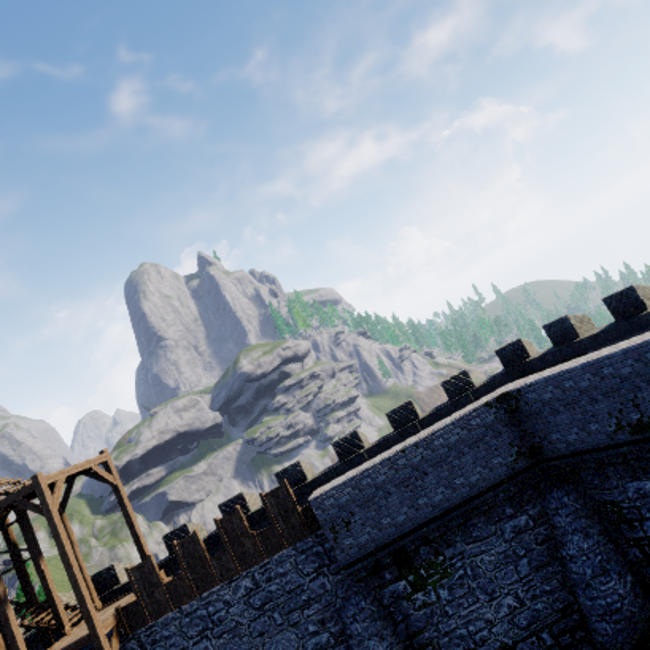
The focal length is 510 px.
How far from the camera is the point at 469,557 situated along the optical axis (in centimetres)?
1920

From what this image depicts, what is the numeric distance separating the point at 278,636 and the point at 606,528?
12424 millimetres

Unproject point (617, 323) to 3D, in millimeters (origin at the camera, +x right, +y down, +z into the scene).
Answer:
(11060, -151, 18135)

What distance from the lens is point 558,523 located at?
1772 centimetres

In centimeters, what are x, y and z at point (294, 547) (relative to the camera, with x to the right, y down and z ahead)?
(-90, 805, 2068)

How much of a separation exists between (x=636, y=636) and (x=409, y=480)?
26.4 feet

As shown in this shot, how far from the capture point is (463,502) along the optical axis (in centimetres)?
1874

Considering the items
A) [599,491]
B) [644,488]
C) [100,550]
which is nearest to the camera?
[644,488]

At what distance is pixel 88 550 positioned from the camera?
90248 mm

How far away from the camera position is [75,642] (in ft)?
69.9

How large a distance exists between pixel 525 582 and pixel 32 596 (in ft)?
69.4

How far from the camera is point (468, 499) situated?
18.7 m

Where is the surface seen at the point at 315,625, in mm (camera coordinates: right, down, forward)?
(-102, 10674, 20500)

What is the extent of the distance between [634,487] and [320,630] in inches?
484

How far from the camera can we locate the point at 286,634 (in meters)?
20.8

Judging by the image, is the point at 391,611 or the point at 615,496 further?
the point at 391,611

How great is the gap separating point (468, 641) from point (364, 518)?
5.47m

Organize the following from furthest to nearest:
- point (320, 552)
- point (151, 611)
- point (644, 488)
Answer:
point (151, 611), point (320, 552), point (644, 488)

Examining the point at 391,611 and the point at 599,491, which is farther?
the point at 391,611

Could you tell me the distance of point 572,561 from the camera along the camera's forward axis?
17458mm

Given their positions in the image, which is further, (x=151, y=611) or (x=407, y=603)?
(x=151, y=611)

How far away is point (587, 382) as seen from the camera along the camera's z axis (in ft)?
50.8

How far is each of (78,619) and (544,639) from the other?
2036cm
